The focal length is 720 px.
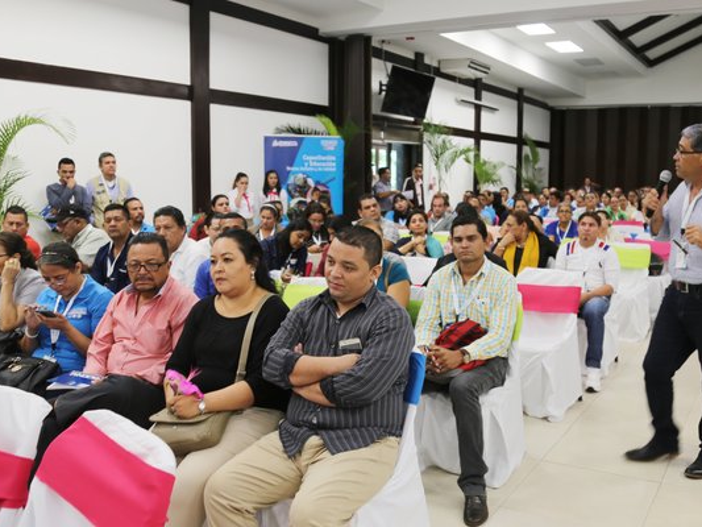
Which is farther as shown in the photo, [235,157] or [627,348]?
[235,157]

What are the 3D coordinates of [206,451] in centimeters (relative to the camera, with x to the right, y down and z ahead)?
(-49, 64, 247)

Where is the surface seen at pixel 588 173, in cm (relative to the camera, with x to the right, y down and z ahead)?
(718, -273, 2140)

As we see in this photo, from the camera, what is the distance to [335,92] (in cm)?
1116

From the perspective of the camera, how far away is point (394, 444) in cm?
241

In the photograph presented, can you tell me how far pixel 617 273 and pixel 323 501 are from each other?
3.86m

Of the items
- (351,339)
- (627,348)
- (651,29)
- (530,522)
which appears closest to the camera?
(351,339)

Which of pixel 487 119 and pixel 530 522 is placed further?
pixel 487 119

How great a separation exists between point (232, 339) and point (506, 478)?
1645mm

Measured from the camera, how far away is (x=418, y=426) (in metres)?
3.62

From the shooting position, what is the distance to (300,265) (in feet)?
17.3

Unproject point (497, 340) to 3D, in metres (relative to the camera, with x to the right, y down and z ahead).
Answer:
(0.70, 0.37, 3.41)

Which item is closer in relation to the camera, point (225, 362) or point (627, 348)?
point (225, 362)

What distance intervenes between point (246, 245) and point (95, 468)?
4.07 ft

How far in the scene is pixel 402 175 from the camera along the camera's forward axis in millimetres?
14051

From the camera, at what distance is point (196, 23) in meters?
8.79

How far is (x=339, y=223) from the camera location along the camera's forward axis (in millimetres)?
5668

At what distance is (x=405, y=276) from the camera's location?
391cm

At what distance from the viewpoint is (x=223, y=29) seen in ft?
30.3

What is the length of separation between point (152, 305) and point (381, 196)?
8368 mm

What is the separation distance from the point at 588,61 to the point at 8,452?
686 inches

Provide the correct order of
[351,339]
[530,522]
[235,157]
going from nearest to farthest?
1. [351,339]
2. [530,522]
3. [235,157]

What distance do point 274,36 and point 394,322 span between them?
834cm
